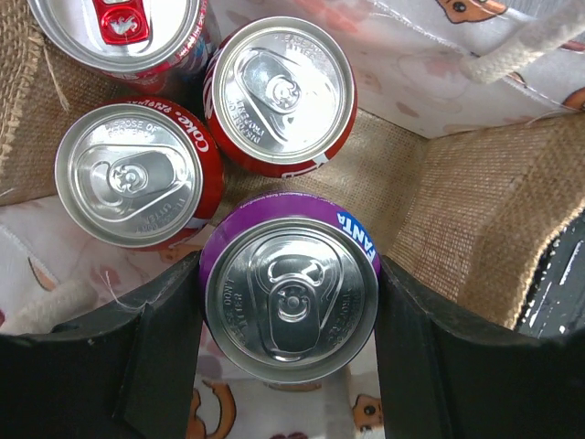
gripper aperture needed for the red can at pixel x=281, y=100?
Around 6 cm
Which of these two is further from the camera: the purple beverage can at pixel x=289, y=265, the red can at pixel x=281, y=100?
The red can
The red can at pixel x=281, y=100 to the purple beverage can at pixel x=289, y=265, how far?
Around 7 cm
